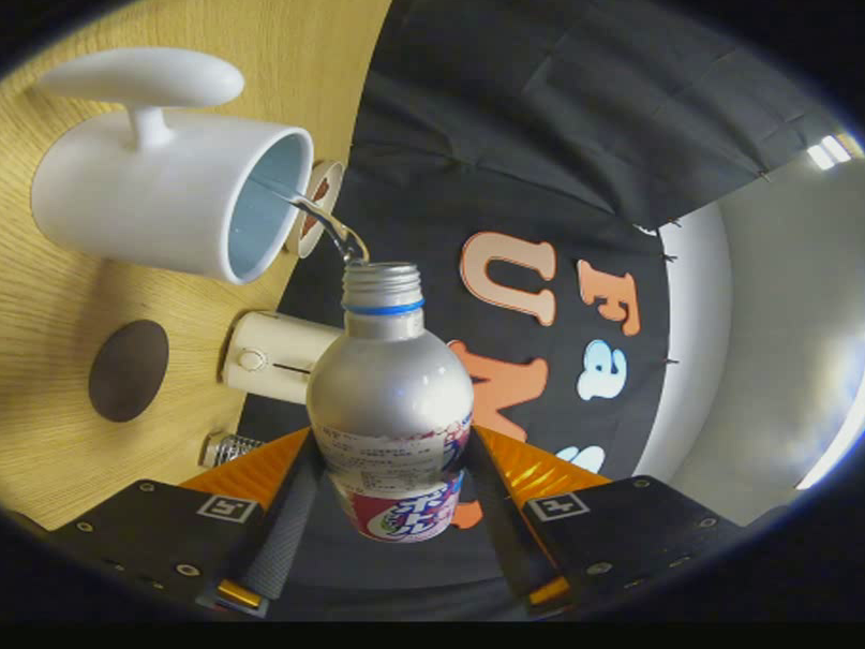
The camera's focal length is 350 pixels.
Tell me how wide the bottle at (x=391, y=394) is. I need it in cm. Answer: 5.7 centimeters
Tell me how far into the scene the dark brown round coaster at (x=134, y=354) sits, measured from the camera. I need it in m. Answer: 0.195 meters
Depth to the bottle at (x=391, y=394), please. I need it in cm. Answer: 10.6 centimeters
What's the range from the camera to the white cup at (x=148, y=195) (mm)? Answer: 79 millimeters
